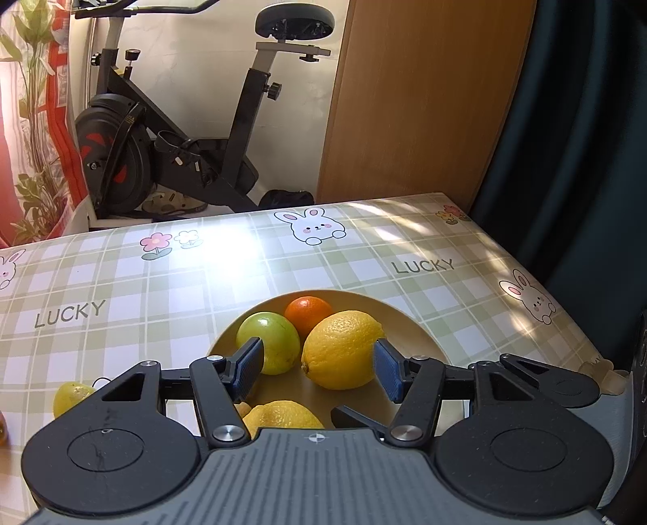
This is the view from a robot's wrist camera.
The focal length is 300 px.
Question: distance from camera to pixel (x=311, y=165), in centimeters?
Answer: 120.5 cm

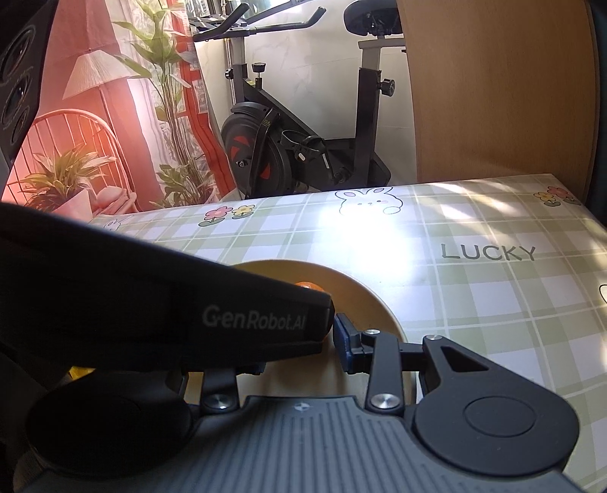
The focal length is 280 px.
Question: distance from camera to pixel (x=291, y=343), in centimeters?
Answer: 8.3 cm

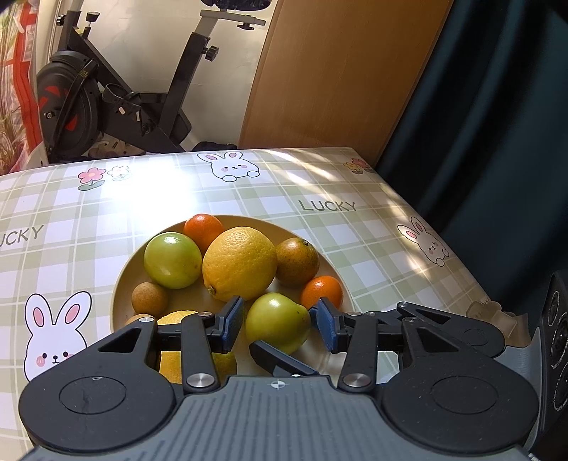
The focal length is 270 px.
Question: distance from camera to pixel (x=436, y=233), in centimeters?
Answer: 39.9 cm

